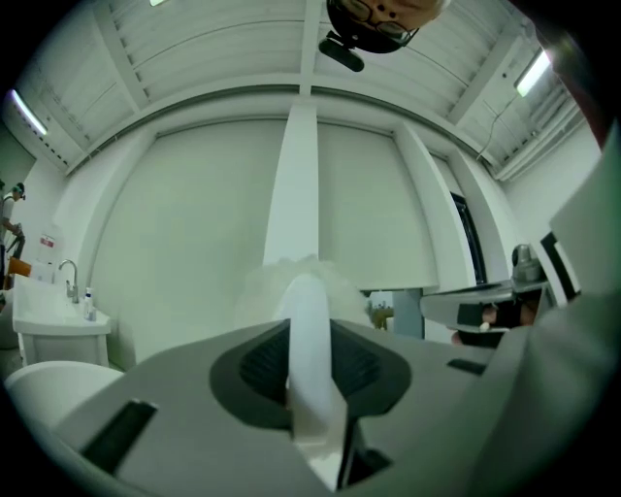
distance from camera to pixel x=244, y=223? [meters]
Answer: approximately 0.717m
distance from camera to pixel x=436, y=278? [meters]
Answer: approximately 0.722m
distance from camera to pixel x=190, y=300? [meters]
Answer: approximately 0.573m
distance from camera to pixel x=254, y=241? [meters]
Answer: approximately 0.694m
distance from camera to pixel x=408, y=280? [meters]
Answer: approximately 0.698m
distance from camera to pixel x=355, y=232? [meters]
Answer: approximately 0.751m
